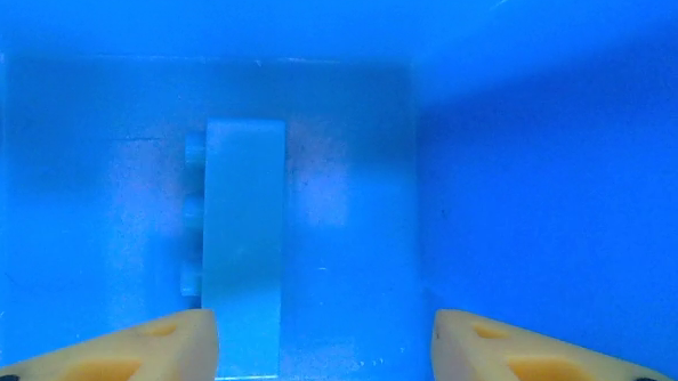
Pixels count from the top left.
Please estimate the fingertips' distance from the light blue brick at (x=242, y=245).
0.029 meters
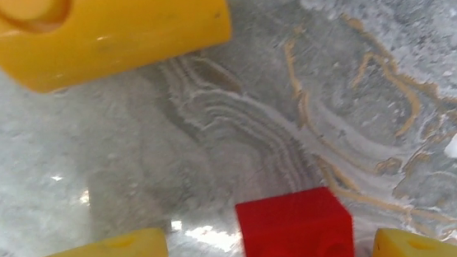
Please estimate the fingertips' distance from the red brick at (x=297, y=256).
0.009 meters
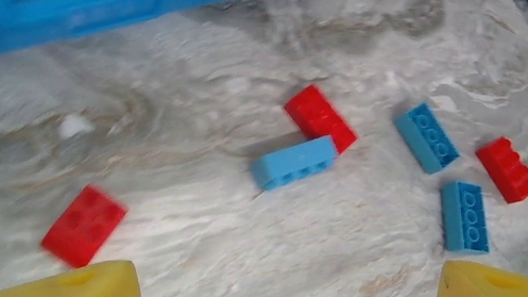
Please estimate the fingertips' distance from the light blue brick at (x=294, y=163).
0.228 meters
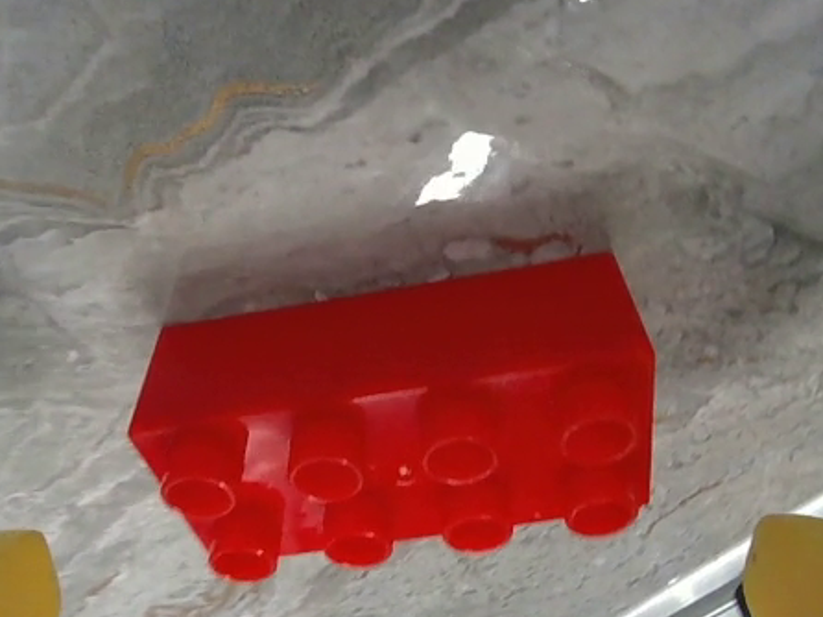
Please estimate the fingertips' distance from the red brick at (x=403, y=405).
0.022 meters
